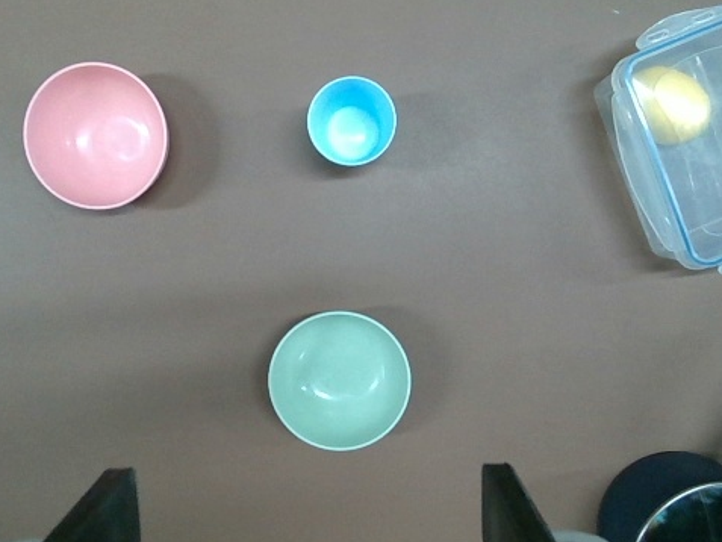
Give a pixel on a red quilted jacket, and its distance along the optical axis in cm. I can't answer that: there isn't a red quilted jacket in the photo.
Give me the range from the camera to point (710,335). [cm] Approximately 60.0 centimetres.
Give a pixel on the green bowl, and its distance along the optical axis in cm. (339,382), 60.0 centimetres
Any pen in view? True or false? False.
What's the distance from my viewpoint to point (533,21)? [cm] Approximately 57.3 centimetres.
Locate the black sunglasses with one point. I don't see the black sunglasses anywhere in the frame.
